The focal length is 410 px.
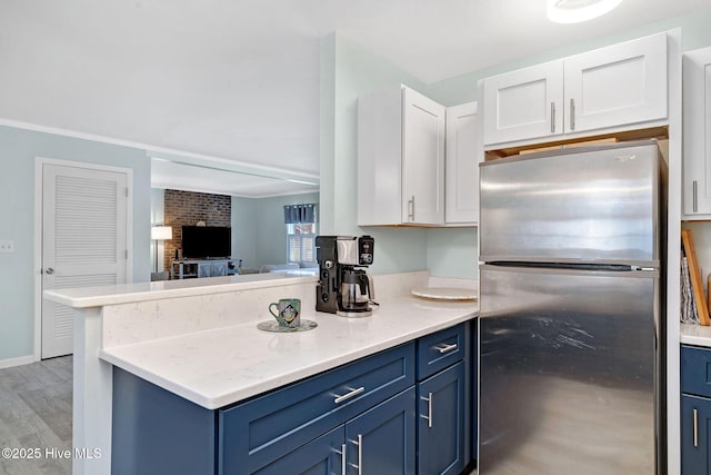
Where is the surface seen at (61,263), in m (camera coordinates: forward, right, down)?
(4.22, -3.03, 0.26)

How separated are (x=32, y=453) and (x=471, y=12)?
343 cm

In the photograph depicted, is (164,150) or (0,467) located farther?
(164,150)

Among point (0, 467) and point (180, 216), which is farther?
point (180, 216)

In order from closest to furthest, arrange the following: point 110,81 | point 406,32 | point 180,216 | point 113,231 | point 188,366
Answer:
point 188,366
point 406,32
point 110,81
point 113,231
point 180,216

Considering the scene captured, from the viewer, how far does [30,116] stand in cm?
373

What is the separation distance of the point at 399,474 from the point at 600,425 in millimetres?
833

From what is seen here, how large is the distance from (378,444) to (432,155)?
1.61 metres

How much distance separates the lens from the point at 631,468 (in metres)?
1.59

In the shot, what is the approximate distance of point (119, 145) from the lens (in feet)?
15.0

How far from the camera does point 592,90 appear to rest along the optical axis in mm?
1843

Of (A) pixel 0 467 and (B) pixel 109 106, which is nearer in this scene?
(A) pixel 0 467

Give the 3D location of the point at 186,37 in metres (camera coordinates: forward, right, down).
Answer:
(2.34, -0.97, -1.15)

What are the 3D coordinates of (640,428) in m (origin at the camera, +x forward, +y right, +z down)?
(1.57, 1.10, 0.74)

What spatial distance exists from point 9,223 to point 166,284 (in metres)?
3.29

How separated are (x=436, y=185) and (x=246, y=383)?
5.74 feet

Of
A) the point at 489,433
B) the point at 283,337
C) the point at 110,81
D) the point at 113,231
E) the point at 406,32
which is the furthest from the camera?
the point at 113,231

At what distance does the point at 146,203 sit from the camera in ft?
15.8

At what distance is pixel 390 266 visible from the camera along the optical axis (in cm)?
262

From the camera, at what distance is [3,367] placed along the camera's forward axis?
3852 millimetres

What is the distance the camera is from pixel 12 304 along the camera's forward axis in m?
3.94

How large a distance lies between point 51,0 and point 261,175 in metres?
4.40

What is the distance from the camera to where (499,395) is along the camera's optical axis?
6.21ft
